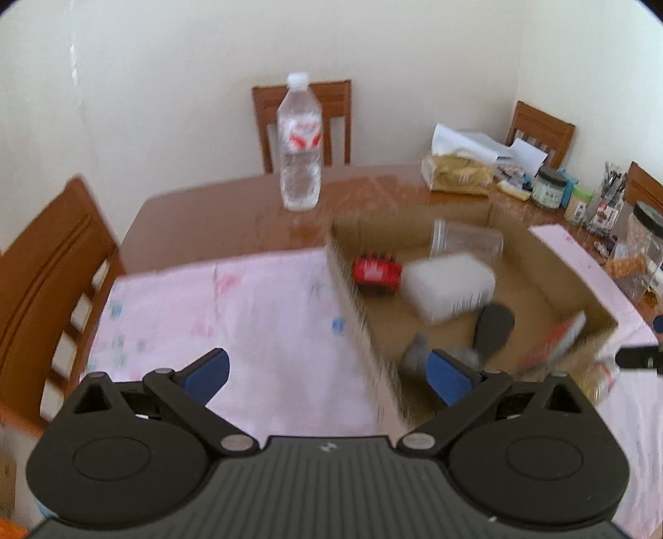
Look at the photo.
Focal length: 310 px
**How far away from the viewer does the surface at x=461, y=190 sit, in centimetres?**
Approximately 55.0 centimetres.

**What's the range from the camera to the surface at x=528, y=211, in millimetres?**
Maybe 519 millimetres.

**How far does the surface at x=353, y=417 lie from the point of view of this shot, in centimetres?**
It's roughly 24.1 centimetres from the lens.

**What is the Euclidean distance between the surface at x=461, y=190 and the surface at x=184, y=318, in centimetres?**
Around 53.0 centimetres.

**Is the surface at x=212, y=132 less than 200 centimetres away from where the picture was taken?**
Yes.

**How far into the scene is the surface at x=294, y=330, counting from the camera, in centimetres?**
About 31.1 centimetres.

